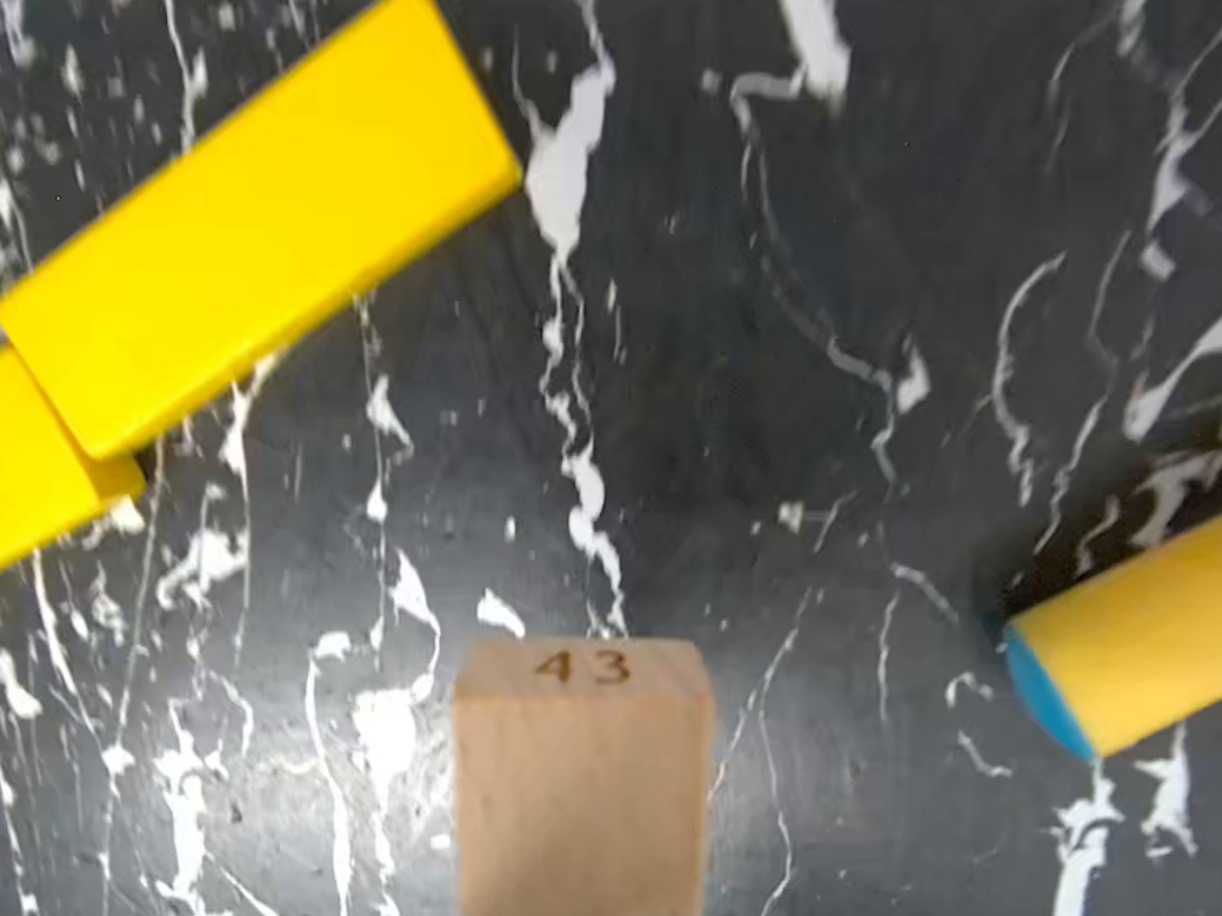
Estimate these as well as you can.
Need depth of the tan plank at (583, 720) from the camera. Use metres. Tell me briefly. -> The estimated depth of the tan plank at (583, 720) from the camera is 0.072 metres.
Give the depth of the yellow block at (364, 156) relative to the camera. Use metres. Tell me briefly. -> The z-distance from the camera to the yellow block at (364, 156) is 0.128 metres.
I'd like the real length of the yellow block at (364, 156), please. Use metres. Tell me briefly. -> Tip to tip, the yellow block at (364, 156) measures about 0.092 metres.
